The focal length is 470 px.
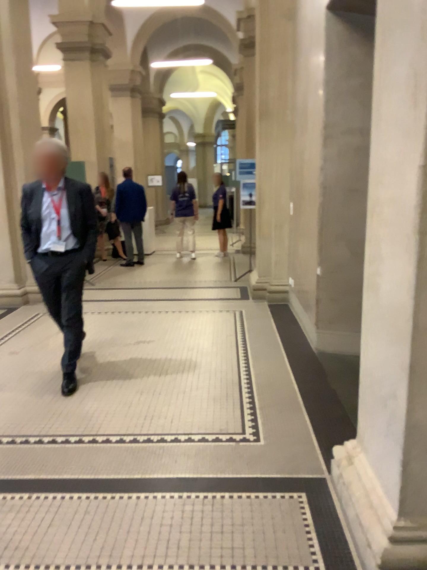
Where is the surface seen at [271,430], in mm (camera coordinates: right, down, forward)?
(348, 895, 2785)

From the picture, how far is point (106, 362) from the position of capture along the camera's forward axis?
154 inches

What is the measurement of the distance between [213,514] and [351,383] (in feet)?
5.66

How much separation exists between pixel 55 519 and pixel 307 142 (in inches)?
124

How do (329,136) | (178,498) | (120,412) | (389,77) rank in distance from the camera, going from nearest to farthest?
1. (389,77)
2. (178,498)
3. (120,412)
4. (329,136)

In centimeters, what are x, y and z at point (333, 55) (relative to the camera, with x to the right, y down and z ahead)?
(92, -170, 357)

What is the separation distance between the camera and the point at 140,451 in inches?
102

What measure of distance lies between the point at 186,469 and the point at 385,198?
1638 millimetres

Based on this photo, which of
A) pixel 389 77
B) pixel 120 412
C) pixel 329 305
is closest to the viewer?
pixel 389 77

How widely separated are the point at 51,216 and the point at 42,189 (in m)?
0.19

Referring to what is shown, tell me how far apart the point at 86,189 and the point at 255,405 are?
6.36 feet

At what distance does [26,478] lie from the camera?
7.76ft

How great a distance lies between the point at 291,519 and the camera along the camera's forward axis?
2035 mm

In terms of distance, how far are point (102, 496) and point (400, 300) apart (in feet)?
5.29

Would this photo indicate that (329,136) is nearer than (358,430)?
No

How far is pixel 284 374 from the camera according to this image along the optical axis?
3.59m

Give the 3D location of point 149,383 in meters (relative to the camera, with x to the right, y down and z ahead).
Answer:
(-0.47, 0.78, 3.50)

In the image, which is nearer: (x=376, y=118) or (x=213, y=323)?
(x=376, y=118)

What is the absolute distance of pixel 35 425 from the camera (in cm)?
290

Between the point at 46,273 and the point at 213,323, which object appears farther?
the point at 213,323

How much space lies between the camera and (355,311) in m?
3.98

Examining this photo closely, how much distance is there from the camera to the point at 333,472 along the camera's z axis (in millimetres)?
2178

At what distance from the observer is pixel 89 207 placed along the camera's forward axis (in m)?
3.43
